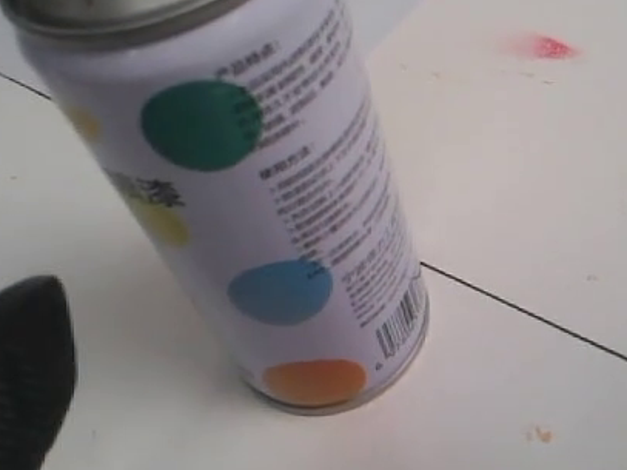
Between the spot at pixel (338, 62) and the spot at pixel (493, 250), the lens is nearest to the spot at pixel (338, 62).
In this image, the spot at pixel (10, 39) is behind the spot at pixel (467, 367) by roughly 6.7 inches.
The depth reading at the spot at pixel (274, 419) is 8.8 inches.
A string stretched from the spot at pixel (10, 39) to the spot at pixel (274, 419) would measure 10.3 inches.
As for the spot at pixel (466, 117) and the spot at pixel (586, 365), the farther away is the spot at pixel (466, 117).
